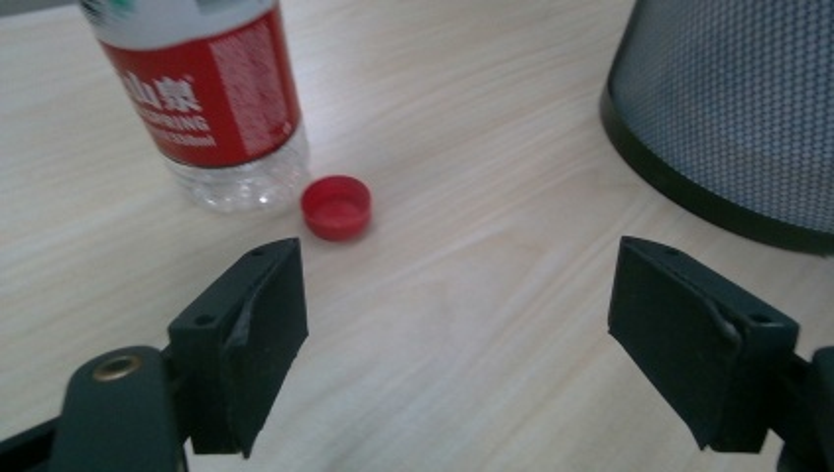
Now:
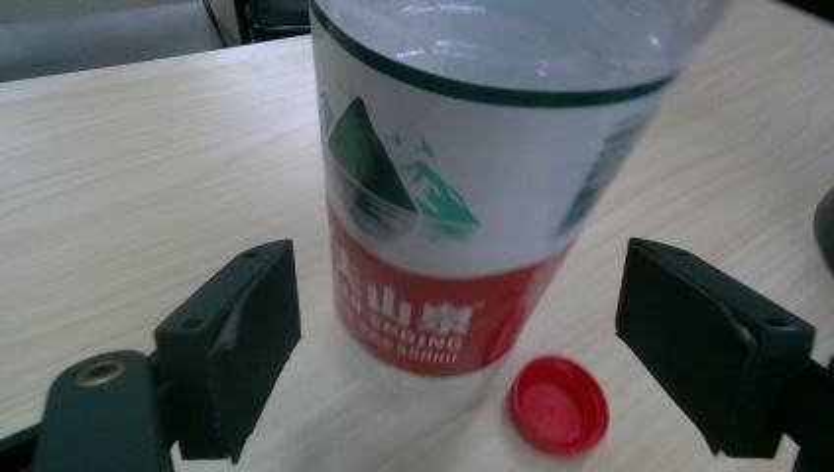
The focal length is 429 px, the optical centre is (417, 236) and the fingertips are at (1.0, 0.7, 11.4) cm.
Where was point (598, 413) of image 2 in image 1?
[364, 199]
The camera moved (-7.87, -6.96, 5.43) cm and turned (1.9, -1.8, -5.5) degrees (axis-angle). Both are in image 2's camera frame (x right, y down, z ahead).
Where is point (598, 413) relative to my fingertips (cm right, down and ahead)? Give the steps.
Same point in image 1: (364, 199)
Lens distortion: small
With the camera's turn undone = (364, 199) rotated by (-1.9, 1.8, 5.5) degrees = (381, 209)
Disparity in x = 381 - 598 = -217 px
Pixels from centre = 381 - 417 = -36 px
Depth = (focal length * move right - pixels from centre * move ahead) / disparity = (429 * (-7.87) - (-36) * 5.43) / (-217) = (-3376.23 - (-195.48)) / (-217) = -3180.75 / (-217) = 14.7 cm
Right of the camera ~ 6.3 cm
Down from the camera ~ 6.2 cm
From the fingertips = (right, down, depth) - fingertips = (6.3, 6.2, 14.7) - (1.0, 0.7, 11.4) = (5.3, 5.5, 3.3) cm
Between the fingers? no
